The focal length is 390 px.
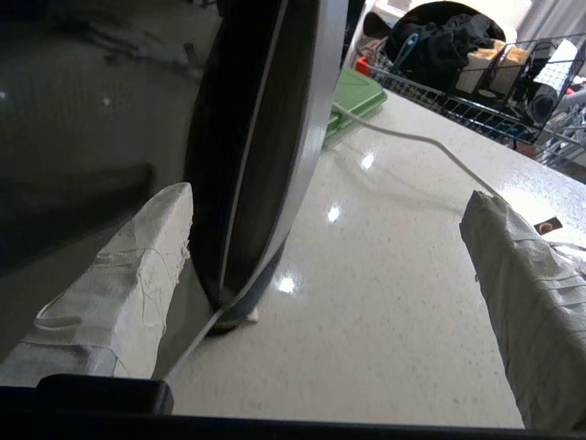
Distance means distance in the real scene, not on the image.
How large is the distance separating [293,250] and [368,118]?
0.341 m

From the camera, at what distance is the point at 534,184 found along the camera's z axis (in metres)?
0.641

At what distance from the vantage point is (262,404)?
0.888 ft

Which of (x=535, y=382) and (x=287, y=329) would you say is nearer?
(x=535, y=382)

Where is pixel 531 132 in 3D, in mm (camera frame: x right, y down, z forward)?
(671, -244, 1103)

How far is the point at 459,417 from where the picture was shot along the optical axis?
0.296m

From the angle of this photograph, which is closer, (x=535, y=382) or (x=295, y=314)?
(x=535, y=382)

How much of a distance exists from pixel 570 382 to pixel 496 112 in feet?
3.973

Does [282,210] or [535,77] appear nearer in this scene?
[282,210]

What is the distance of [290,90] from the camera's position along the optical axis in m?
0.160

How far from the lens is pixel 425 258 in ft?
1.400

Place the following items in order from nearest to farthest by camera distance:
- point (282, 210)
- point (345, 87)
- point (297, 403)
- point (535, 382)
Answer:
point (535, 382) → point (282, 210) → point (297, 403) → point (345, 87)

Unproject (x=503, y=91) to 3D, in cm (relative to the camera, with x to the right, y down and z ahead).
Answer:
(63.9, -39.0, 119.4)

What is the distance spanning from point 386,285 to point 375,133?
306 millimetres

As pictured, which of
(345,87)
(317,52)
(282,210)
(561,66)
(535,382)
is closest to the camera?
(535,382)

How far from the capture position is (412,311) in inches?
14.41

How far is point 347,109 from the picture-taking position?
0.603 meters

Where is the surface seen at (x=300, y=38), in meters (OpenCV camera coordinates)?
(0.003, -0.068, 0.148)

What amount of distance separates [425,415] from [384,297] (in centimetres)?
10.9

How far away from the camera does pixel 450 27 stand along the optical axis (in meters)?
1.158

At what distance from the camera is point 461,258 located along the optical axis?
44.4 cm

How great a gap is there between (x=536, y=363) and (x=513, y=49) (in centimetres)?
143.2

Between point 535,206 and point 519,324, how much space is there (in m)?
0.583
